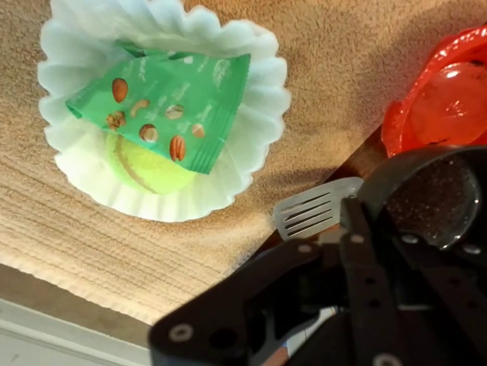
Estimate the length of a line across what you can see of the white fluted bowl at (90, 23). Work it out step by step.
True size ≈ 14.4 cm
Edges: (39, 111), (285, 111)
Size in the image = 285 − 39 = 246 px
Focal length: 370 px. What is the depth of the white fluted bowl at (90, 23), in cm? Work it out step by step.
Distance from the camera = focal length × true size / size in the image = 370 × 14.4 / 246 = 21.7 cm
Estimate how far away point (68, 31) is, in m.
0.20
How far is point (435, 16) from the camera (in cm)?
26.5
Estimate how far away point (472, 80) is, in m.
0.29
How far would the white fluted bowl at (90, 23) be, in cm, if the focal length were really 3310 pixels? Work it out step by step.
Distance from the camera = focal length × true size / size in the image = 3310 × 14.4 / 246 = 193.8 cm
